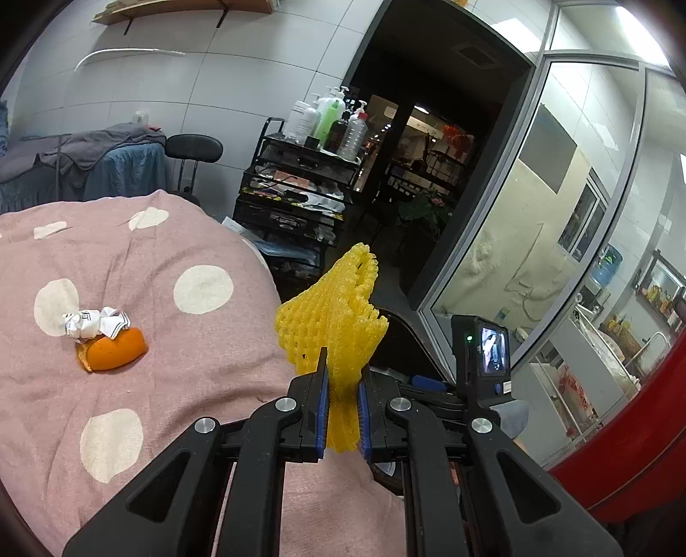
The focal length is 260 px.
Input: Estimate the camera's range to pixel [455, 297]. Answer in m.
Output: 1.761
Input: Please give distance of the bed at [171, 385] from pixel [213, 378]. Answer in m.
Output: 0.036
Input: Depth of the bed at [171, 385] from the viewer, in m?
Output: 0.156
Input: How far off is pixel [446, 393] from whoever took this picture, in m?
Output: 0.214
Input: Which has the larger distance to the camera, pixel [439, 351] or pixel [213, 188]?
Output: pixel [439, 351]
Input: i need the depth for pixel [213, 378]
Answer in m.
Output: 0.167
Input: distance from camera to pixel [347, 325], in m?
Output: 0.102
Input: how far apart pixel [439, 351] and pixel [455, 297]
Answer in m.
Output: 0.455
